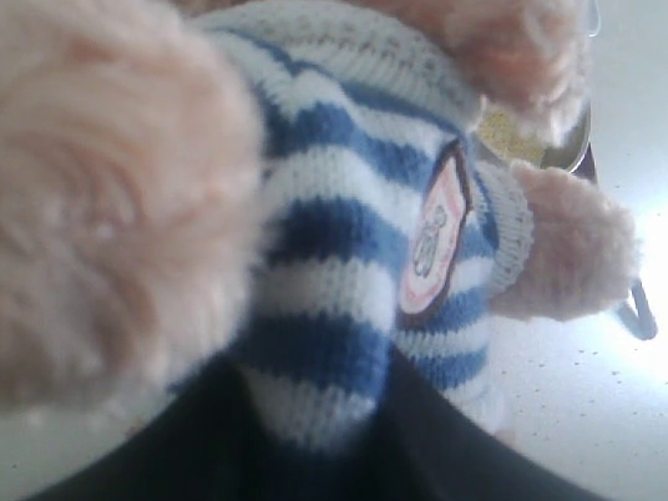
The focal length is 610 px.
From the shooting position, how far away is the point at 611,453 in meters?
0.425

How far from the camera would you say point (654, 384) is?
0.476 metres

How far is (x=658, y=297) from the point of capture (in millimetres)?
511

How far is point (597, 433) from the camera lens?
42.2cm

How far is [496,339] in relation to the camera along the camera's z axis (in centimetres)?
38.5

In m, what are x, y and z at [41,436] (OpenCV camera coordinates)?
(-0.105, 0.067, 0.220)

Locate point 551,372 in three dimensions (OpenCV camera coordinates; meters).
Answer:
(0.140, 0.078, 0.408)

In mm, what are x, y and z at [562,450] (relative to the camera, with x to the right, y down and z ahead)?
(142, 124, 396)

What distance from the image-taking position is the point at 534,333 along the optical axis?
0.407 m

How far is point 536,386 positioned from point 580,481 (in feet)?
0.213

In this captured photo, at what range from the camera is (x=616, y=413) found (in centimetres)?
43.9

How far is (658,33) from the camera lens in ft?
2.130

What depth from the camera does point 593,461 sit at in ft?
1.352
